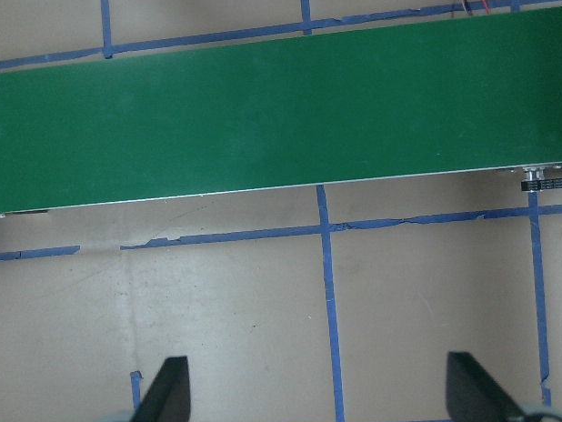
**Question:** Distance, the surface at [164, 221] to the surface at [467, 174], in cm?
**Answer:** roughly 36.7 cm

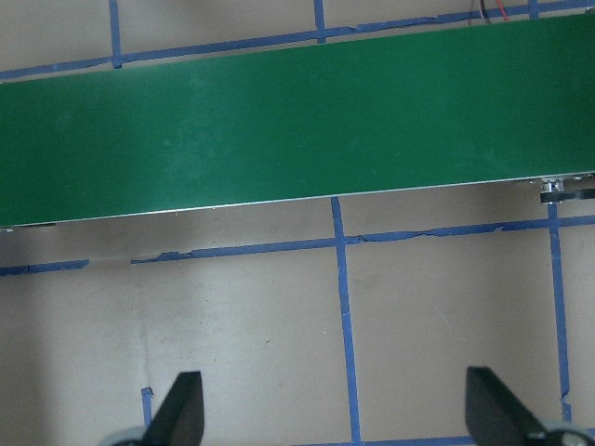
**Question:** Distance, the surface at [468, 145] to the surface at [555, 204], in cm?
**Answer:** roughly 15.2 cm

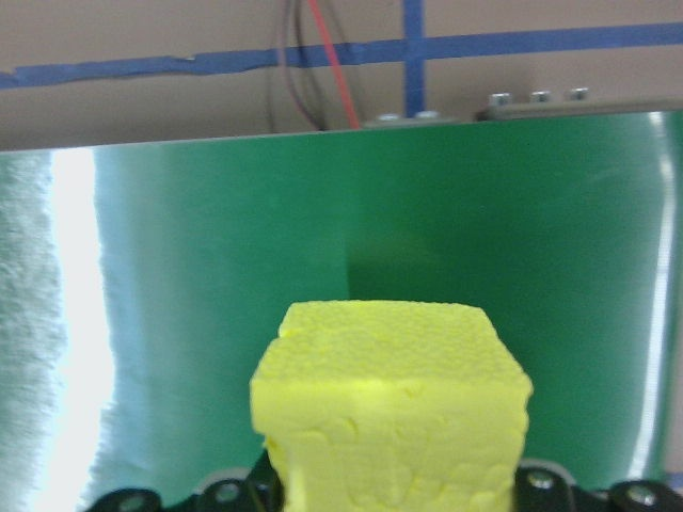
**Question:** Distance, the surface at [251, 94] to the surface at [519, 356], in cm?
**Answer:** roughly 17.3 cm

